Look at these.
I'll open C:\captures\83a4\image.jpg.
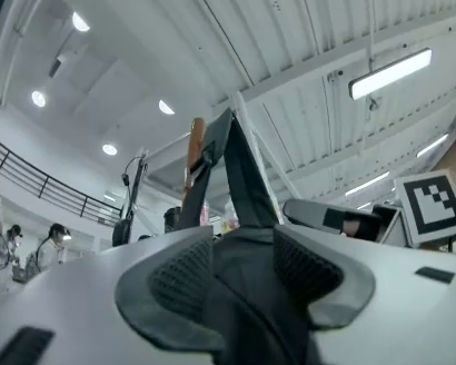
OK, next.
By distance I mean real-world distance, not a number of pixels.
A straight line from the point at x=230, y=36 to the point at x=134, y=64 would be 76 cm long.
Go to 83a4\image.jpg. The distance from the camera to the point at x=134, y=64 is 97 cm.
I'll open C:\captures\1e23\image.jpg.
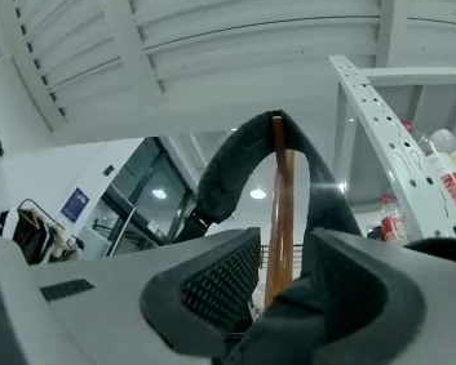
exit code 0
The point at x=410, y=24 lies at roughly 62 cm from the camera.
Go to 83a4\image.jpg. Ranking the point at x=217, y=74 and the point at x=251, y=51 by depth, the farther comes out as the point at x=217, y=74.
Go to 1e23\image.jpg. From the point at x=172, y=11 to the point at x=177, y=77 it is 51 cm.
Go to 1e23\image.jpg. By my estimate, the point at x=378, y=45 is 82 cm from the camera.
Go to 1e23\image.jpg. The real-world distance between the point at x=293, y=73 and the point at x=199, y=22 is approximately 78 cm.
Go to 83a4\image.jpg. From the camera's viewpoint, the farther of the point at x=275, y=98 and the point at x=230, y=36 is the point at x=275, y=98.
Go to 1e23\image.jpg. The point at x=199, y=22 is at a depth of 108 cm.
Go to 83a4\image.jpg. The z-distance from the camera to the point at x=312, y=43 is 102 cm.
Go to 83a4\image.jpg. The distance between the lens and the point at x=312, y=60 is 111 cm.
